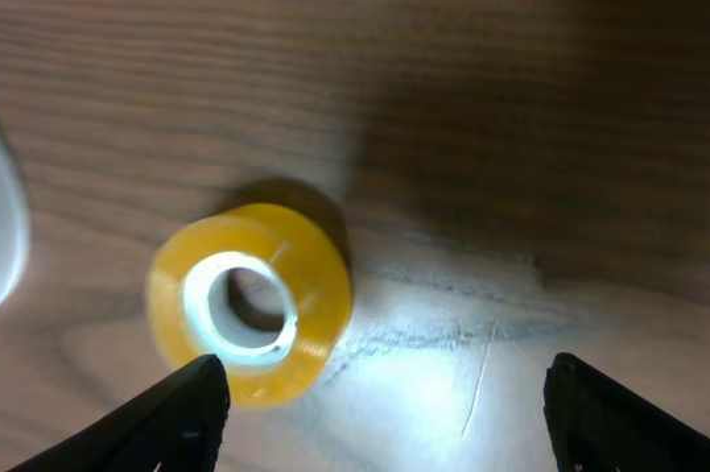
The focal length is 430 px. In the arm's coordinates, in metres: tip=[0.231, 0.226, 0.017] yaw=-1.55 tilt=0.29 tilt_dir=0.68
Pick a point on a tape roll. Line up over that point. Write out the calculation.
Tape roll: at (260, 239)
Where the gripper would land: (403, 331)
Gap right in the image ≈ -0.036 m
Gap up in the image ≈ 0.029 m
Image right, in the arm's axes = (cos(yaw), sin(yaw)) = (cos(-1.55), sin(-1.55)) = (0.021, -1.000)
Image up, in the arm's axes = (-sin(yaw), cos(yaw)) = (1.000, 0.021)
Move = gap right · image right + gap up · image up = -0.036 · (0.021, -1.000) + 0.029 · (1.000, 0.021) = (0.028, 0.037) m
New position = tip + move = (0.231, 0.226) + (0.028, 0.037) = (0.259, 0.263) m
Length of the move = √(0.028² + 0.037²) = 0.046 m
Lined up before the move (within 0.02 m)? 0.046 ≥ 0.02, so no
